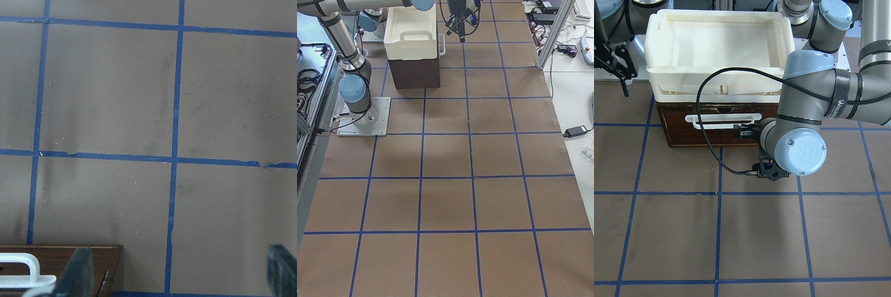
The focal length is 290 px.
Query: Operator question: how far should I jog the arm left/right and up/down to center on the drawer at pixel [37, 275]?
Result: left 16.2 centimetres / down 12.0 centimetres
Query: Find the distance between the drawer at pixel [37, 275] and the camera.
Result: about 36.0 centimetres
